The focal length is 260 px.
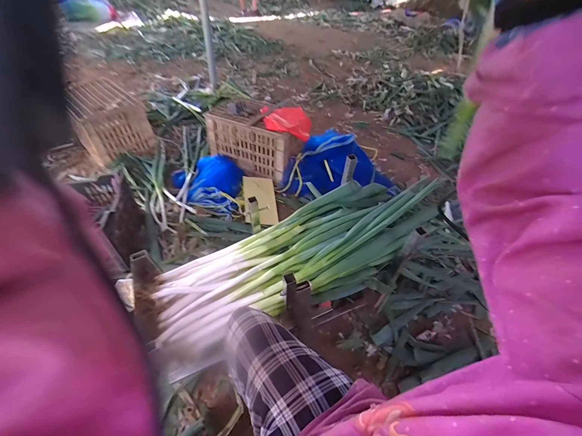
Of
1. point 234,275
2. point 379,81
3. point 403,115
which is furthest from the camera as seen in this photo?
point 379,81

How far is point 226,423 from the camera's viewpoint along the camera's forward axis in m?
0.762

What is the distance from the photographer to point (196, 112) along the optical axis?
183.8 cm

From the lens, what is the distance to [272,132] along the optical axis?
4.119 feet

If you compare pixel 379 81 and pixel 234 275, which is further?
pixel 379 81

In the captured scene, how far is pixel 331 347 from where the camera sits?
2.975ft

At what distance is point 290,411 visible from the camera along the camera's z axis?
406 millimetres

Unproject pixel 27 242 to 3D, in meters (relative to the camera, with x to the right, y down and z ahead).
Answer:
(-0.075, 0.007, 0.074)

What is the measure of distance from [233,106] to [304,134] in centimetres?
41.0

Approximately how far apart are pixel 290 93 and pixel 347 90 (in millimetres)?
532

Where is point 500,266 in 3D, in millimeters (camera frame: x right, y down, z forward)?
(209, 49, 257)

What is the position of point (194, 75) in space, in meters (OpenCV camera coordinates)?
(-0.933, -1.379, 2.492)

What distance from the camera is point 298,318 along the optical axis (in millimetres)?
769

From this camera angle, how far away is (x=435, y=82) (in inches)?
91.32

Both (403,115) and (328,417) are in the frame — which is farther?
(403,115)

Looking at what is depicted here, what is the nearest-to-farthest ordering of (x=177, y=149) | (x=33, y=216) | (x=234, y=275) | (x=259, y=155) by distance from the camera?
1. (x=33, y=216)
2. (x=234, y=275)
3. (x=259, y=155)
4. (x=177, y=149)

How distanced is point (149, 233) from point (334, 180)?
3.039 feet

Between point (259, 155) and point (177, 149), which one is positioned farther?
point (177, 149)

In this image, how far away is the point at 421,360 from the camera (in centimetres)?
88.0

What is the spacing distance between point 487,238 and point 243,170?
4.353 feet

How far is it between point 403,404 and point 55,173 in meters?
1.842

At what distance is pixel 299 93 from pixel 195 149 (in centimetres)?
128.1

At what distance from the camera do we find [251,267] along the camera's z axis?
76.4 centimetres
